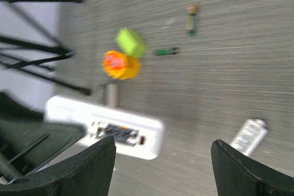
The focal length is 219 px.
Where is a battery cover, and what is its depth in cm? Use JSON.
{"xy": [249, 136], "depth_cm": 25.2}
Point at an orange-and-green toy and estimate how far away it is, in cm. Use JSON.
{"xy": [122, 57], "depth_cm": 36.2}
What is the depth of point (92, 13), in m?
0.483
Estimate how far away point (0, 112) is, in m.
0.225
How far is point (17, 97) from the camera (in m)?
0.646
